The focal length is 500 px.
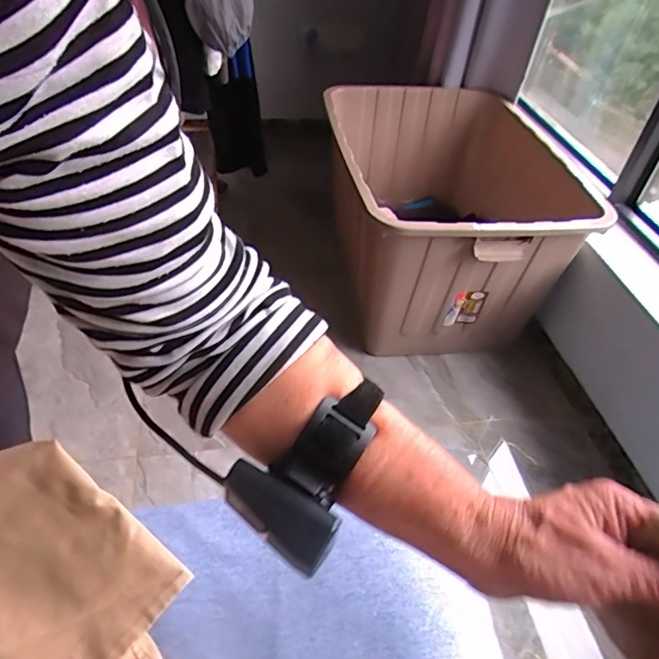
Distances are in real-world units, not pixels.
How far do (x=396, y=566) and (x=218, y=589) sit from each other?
0.160m

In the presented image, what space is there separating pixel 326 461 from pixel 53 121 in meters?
0.205

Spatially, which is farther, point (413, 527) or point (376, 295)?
point (376, 295)

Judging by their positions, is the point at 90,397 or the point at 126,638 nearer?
the point at 126,638

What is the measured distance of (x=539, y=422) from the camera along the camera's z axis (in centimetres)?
125.5

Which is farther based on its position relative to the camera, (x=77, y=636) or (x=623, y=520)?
(x=77, y=636)

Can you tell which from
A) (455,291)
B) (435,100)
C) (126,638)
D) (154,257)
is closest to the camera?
(154,257)

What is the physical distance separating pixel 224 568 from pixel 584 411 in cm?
101.3

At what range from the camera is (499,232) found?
98.6cm

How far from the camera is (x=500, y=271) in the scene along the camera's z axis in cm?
106.4

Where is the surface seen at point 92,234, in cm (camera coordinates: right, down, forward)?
(-10.1, -4.1, 21.5)

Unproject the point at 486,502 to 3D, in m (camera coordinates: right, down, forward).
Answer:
(0.085, 0.094, 0.272)

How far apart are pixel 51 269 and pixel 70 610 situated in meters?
0.320

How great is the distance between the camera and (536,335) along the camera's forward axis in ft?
4.324

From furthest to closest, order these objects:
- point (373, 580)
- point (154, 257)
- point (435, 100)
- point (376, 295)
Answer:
point (435, 100)
point (376, 295)
point (373, 580)
point (154, 257)

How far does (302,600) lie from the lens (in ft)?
1.449

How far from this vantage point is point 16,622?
40.3cm

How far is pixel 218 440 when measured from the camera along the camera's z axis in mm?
1120

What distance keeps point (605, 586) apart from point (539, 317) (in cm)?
116.4

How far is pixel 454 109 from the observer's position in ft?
4.836

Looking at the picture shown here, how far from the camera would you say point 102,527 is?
43.5 cm

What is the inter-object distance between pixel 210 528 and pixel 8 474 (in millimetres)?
186

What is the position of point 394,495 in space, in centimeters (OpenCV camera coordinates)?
(3.5, 9.1, 27.4)
